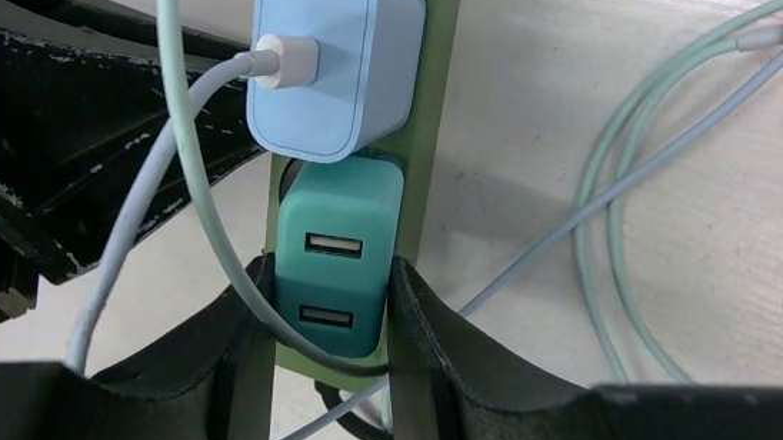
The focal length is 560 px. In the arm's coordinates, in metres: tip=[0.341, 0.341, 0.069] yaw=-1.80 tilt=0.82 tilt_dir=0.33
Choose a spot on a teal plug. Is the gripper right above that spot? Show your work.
Teal plug: at (340, 209)
Going straight down, the gripper lands at: (396, 235)
Gap right in the image ≈ 0.012 m (measured parallel to the ground, though from here the point appears left of the landing spot)
Gap up in the image ≈ 0.022 m
Image right, in the arm's axes = (cos(yaw), sin(yaw)) = (cos(-1.80), sin(-1.80)) = (-0.227, -0.974)
Image up, in the arm's axes = (-sin(yaw), cos(yaw)) = (0.974, -0.227)
Move = gap right · image right + gap up · image up = 0.012 · (-0.227, -0.974) + 0.022 · (0.974, -0.227) = (0.019, -0.017) m
Target = tip + move = (0.341, 0.341) + (0.019, -0.017) = (0.360, 0.324) m
Length of the move = √(0.019² + (-0.017)²) = 0.025 m
Lined up (within 0.02 m)? 0.025 ≥ 0.02, so no
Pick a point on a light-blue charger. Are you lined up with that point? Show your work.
Light-blue charger: at (362, 13)
Going straight down, the gripper lands at: (396, 235)
Gap right in the image ≈ 0.016 m (measured parallel to the ground, though from here the point appears left of the landing spot)
Gap up in the image ≈ 0.063 m
Image right, in the arm's axes = (cos(yaw), sin(yaw)) = (cos(-1.80), sin(-1.80)) = (-0.227, -0.974)
Image up, in the arm's axes = (-sin(yaw), cos(yaw)) = (0.974, -0.227)
Move = gap right · image right + gap up · image up = 0.016 · (-0.227, -0.974) + 0.063 · (0.974, -0.227) = (0.058, -0.030) m
Target = tip + move = (0.341, 0.341) + (0.058, -0.030) = (0.399, 0.311) m
Length of the move = √(0.058² + (-0.030)²) = 0.065 m
Lined up (within 0.02 m)? 0.065 ≥ 0.02, so no
